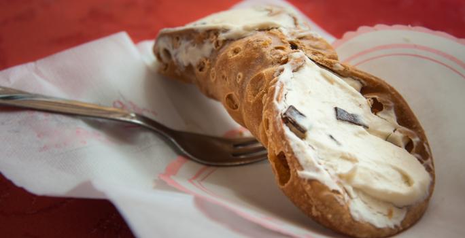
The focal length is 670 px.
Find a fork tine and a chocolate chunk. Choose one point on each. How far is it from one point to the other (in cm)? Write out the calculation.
Fork tine: pixel (253, 156), depth ≈ 24.9 cm
Chocolate chunk: pixel (349, 117), depth ≈ 20.3 cm
Offset across the image ≈ 3.1 cm
Depth offset = 24.9 - 20.3 = 4.6 cm
Straight-line distance = sqrt(offset across the image^2 + depth offset^2) = sqrt(3.1^2 + 4.6^2) = 5.5 cm
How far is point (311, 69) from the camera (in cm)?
21.2
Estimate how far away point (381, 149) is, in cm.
19.9
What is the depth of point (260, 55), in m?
0.221
